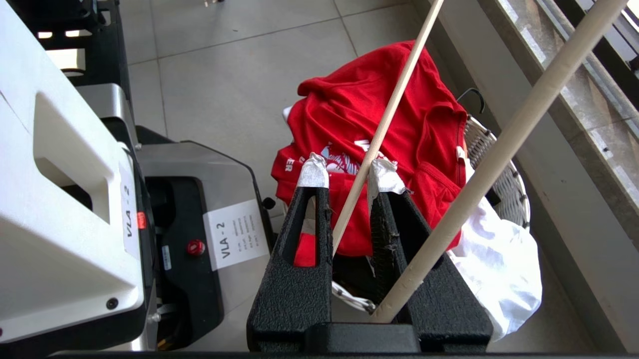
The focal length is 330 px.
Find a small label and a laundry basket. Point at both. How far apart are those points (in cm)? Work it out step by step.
Small label: pixel (165, 247), depth ≈ 56.4 cm
Laundry basket: pixel (513, 206), depth ≈ 49.0 cm
Difference across the image ≈ 56.9 cm
Depth difference = 56.4 − 49.0 = 7.4 cm
Distance = √(difference across the image² + depth difference²) = √(56.9² + 7.4²) = 57.4 cm
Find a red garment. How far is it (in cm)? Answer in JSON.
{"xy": [336, 115], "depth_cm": 48.1}
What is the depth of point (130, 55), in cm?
106.0
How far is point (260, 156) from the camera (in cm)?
90.0
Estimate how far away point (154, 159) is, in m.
0.622
